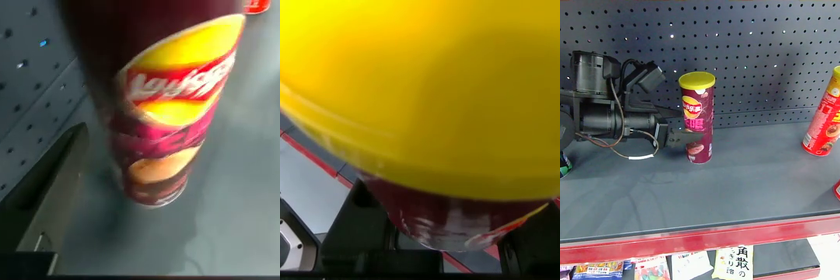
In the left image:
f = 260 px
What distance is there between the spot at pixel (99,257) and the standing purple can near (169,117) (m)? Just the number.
0.149
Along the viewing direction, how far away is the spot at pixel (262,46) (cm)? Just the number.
32.5
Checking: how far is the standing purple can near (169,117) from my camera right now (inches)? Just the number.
4.3
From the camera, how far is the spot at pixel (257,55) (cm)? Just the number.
31.6
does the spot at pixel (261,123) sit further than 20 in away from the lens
Nope
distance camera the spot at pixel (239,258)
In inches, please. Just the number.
7.8
